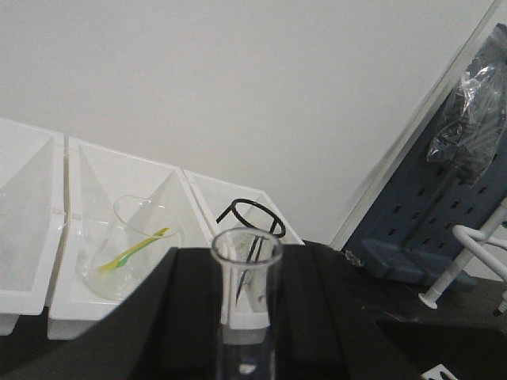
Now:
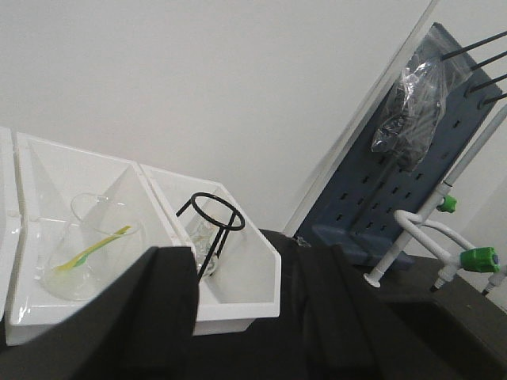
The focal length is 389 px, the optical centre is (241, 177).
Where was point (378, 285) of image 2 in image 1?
[435, 306]
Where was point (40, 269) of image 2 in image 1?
[85, 268]
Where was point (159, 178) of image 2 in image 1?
[202, 184]
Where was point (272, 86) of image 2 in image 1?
[319, 92]
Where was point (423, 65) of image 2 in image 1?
[485, 69]
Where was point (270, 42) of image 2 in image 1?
[317, 47]
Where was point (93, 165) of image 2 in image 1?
[139, 169]
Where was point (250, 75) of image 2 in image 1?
[296, 81]
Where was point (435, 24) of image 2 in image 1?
[498, 25]
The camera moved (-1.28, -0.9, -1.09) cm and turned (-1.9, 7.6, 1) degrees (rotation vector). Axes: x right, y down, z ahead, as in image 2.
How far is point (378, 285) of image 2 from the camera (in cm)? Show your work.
In image 1: (435, 306)
Lens distortion: small
With the camera's turn undone = (435, 306) rotated by (1.9, -7.6, -1) degrees = (375, 283)
Disparity in x = 375 − 378 = -3 px, too small to triangulate
Estimated depth ≈ 92.4 cm
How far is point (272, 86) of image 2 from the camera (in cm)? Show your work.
In image 1: (319, 92)
Lens distortion: small
With the camera's turn undone = (319, 92) rotated by (1.9, -7.6, -1) degrees = (265, 79)
Disparity in x = 265 − 272 = -7 px, too small to triangulate
Estimated depth ≈ 68.7 cm
